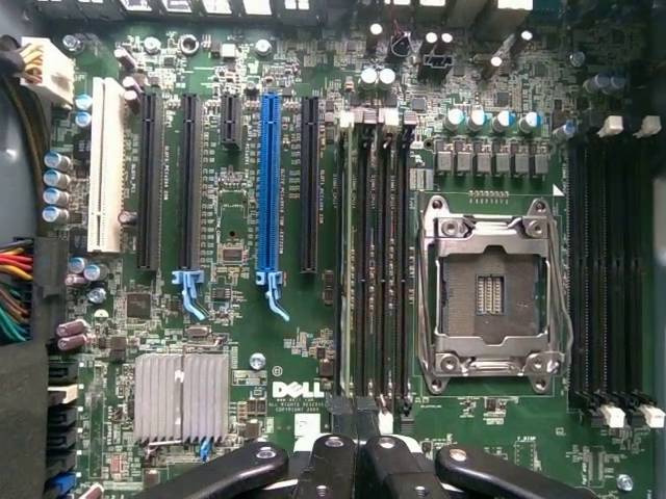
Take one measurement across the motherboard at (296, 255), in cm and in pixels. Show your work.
Physical span ≈ 30.7 cm
Edge pixels: (69, 261), (650, 248)
Apparent span = sqrt((650 - 69)^2 + (261 - 248)^2) = 581 px
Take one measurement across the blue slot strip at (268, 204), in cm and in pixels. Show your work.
Physical span ≈ 10.9 cm
Edge pixels: (264, 95), (273, 311)
Apparent span = sqrt((273 - 264)^2 + (311 - 95)^2) = 216 px
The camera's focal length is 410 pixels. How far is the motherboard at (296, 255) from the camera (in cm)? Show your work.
Distance = focal length * physical span / apparent span = 410 * 30.7 / 581 = 21.7 cm
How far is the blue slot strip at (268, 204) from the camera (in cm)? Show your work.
Distance = focal length * physical span / apparent span = 410 * 10.9 / 216 = 20.7 cm
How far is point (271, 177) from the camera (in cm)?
20.8
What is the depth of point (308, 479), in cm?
8.2
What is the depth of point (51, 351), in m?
0.209
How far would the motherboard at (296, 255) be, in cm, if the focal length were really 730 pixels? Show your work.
Distance = focal length * physical span / apparent span = 730 * 30.7 / 581 = 38.6 cm
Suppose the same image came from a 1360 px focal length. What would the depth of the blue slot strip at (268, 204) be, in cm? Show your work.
Distance = focal length * physical span / apparent span = 1360 * 10.9 / 216 = 68.6 cm
